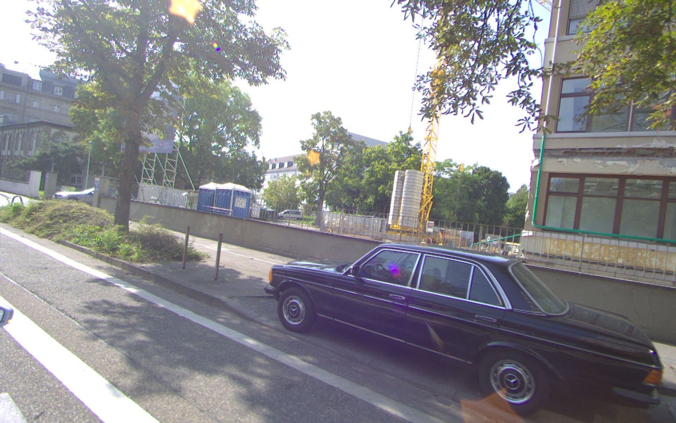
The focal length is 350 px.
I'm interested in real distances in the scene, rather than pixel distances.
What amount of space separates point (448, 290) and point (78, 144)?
4588cm

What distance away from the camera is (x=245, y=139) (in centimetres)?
3681

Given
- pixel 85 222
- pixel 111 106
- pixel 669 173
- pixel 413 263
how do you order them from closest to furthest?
pixel 413 263, pixel 111 106, pixel 85 222, pixel 669 173

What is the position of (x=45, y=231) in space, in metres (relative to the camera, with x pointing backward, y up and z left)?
(-10.10, -0.29, 8.54)

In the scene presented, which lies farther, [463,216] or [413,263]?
[463,216]

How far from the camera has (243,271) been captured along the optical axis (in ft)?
27.0

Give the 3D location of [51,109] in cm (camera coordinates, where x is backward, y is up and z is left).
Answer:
(-6234, 1932, 5171)

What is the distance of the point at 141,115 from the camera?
9399 mm

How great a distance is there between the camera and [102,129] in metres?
30.3

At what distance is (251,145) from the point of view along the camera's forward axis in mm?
36093

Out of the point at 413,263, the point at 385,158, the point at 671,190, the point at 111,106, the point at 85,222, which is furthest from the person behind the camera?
the point at 385,158

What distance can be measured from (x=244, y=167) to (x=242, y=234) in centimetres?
3026

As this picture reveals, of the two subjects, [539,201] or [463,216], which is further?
[463,216]

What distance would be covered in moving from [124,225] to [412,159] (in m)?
30.5

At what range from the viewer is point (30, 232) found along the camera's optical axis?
10306 millimetres

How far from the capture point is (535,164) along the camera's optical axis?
1564 cm

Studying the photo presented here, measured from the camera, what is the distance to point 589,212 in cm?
1945

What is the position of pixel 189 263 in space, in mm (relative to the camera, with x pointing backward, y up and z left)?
(-8366, -975, 3607)

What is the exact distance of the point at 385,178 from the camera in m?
38.8

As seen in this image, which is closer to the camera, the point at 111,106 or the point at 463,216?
the point at 111,106

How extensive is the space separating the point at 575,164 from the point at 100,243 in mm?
17329

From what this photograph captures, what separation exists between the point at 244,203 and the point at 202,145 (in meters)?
18.5

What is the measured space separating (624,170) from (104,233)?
1814 centimetres
